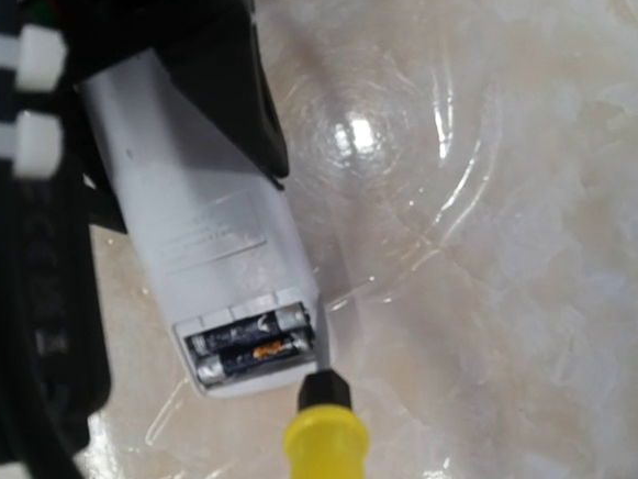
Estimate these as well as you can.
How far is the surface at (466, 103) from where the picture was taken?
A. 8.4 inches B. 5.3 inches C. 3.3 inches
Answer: A. 8.4 inches
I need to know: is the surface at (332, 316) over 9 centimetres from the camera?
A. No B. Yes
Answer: B. Yes
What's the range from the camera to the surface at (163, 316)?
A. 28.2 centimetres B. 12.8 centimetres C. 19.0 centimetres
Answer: C. 19.0 centimetres
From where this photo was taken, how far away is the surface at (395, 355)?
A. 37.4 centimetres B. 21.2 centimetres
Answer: B. 21.2 centimetres
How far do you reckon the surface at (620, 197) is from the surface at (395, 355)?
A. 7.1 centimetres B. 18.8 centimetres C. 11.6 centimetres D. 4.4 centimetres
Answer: C. 11.6 centimetres
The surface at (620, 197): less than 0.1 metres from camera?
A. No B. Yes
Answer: A. No
